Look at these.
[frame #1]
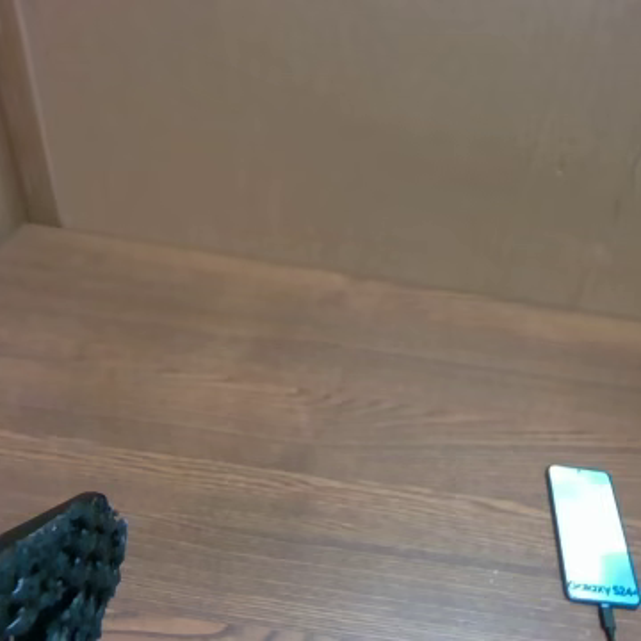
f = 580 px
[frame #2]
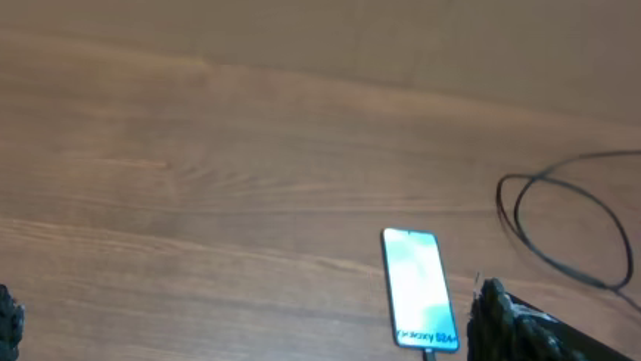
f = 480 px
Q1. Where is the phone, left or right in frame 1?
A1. right

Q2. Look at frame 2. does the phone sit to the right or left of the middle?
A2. right

